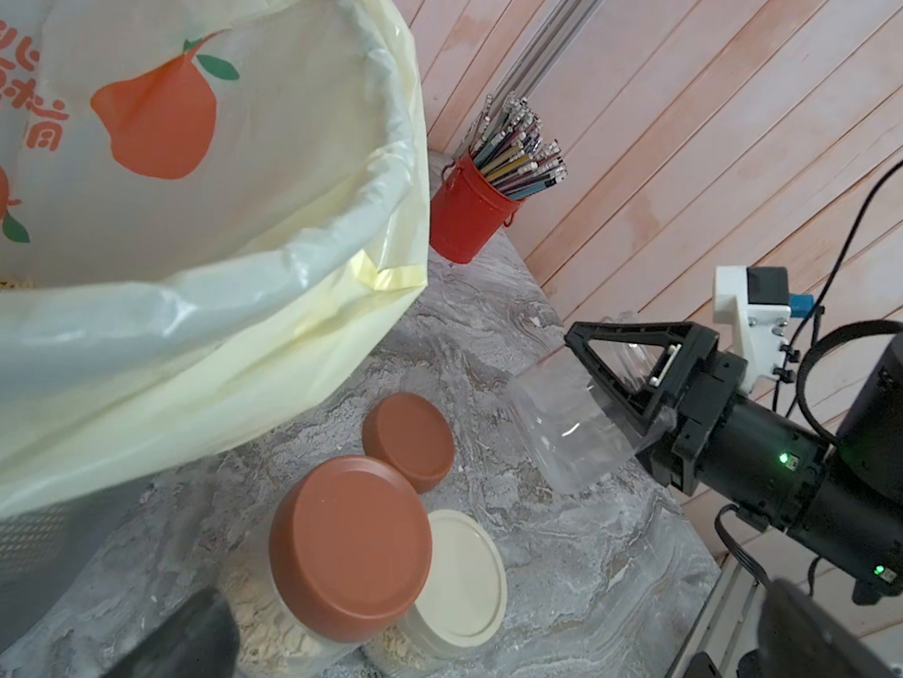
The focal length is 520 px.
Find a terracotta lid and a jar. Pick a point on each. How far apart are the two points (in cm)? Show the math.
Terracotta lid: at (349, 535), depth ≈ 25.8 cm
Jar: at (453, 619), depth ≈ 30.9 cm
Gap in the image plane ≈ 8.1 cm
Depth gap = 30.9 − 25.8 = 5.1 cm
Total distance = √(gap in the image plane² + depth gap²) = √(8.1² + 5.1²) = 9.6 cm
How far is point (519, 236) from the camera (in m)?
0.883
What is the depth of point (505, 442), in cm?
54.3
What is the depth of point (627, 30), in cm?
75.5
